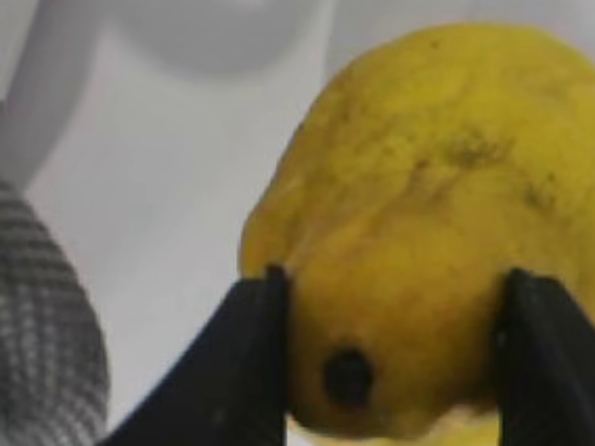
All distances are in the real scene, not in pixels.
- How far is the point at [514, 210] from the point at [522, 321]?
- around 2.5 centimetres
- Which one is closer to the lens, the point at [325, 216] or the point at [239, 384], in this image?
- the point at [239, 384]
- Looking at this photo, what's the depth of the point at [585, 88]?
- around 14.0 centimetres
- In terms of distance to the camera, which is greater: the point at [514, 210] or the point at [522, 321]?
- the point at [514, 210]
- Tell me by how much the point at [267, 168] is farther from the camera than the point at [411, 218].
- around 10.1 centimetres
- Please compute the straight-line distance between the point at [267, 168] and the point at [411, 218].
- around 10.4 centimetres
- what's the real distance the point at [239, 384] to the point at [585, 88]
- around 7.2 centimetres
